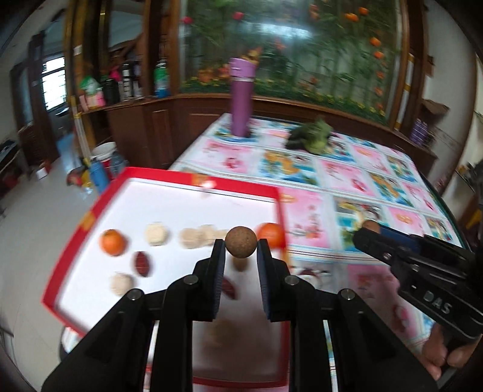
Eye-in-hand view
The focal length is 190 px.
For the log: distance between the round brown fruit at (240, 240) and the red-rimmed tray at (141, 197) (cm)? Tell me briefly.
They're about 21.1 centimetres apart.
Let me know the depth of the round brown fruit at (240, 240). Use cm. Tell me briefly.
The camera is 11.3 centimetres from the round brown fruit at (240, 240).
What's the actual width across the round brown fruit at (240, 240) (cm)? Tell me briefly.
Looks like 2.0 centimetres.
Identify the one closer to the camera: the purple bottle at (242, 70) or the red-rimmed tray at (141, 197). Tell me briefly.
Pretty sure it's the red-rimmed tray.
